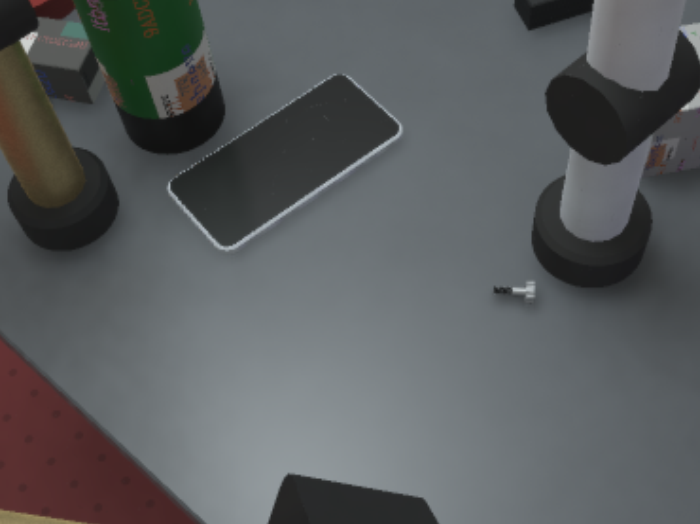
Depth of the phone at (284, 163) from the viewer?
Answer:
0.721 metres.
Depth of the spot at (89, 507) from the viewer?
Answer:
1.416 metres.
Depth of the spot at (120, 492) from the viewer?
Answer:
1.425 metres.
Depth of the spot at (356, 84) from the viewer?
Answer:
0.757 metres.
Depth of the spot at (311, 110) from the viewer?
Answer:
0.745 metres.
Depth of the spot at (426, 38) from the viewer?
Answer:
0.786 metres.
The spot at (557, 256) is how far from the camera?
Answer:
0.642 metres.
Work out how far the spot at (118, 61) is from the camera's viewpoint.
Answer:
0.665 metres.
